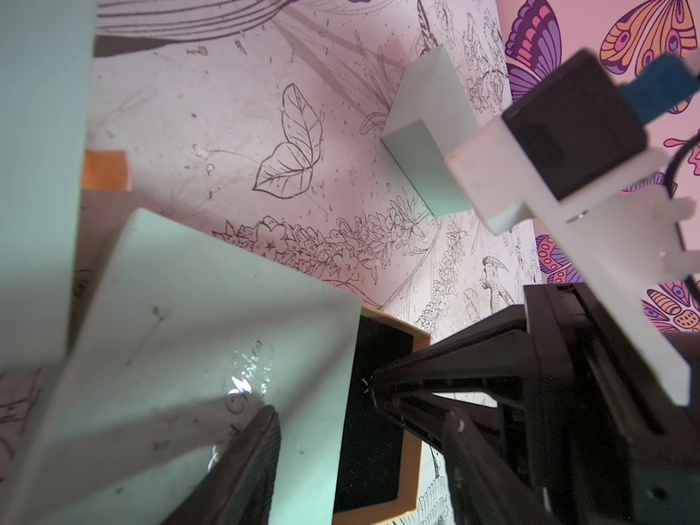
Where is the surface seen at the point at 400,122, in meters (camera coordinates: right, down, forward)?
(0.037, -0.096, 0.212)

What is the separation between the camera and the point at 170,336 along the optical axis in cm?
8.1

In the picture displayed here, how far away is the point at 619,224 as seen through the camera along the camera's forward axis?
8.7 cm

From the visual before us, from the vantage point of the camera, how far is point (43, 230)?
6.5 cm

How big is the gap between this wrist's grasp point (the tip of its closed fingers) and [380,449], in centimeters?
7.7

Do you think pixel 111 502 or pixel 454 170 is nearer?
pixel 111 502

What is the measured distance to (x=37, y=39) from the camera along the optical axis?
0.220 ft

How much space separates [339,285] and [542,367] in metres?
0.111

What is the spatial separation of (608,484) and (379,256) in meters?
0.152

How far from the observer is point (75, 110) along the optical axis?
0.070 m

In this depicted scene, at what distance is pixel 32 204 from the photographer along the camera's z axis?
64mm

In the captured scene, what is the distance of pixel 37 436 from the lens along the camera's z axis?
0.209ft

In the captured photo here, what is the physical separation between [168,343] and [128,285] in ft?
0.056

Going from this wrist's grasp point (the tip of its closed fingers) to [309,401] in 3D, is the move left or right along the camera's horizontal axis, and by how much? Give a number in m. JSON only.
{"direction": "left", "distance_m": 0.019}

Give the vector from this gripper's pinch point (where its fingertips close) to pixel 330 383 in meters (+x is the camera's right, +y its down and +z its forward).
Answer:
(-0.012, -0.004, 0.023)

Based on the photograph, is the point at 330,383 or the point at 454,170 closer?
the point at 454,170

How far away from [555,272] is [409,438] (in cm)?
61.5

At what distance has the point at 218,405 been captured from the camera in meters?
0.088

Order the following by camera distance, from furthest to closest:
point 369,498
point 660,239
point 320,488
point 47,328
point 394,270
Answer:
point 394,270 > point 369,498 > point 320,488 > point 660,239 > point 47,328

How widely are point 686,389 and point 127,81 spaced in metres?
0.195

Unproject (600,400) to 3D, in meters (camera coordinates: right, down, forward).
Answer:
(0.074, 0.038, 0.084)

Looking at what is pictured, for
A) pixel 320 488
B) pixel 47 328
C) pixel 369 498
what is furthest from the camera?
pixel 369 498

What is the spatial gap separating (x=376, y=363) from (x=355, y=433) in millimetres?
33

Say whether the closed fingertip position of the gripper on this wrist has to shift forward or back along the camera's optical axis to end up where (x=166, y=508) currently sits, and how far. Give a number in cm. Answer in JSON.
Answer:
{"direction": "back", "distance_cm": 1.8}

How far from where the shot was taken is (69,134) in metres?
0.069

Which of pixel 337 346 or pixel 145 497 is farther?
pixel 337 346

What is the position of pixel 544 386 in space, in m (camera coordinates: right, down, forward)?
(0.062, 0.037, 0.090)
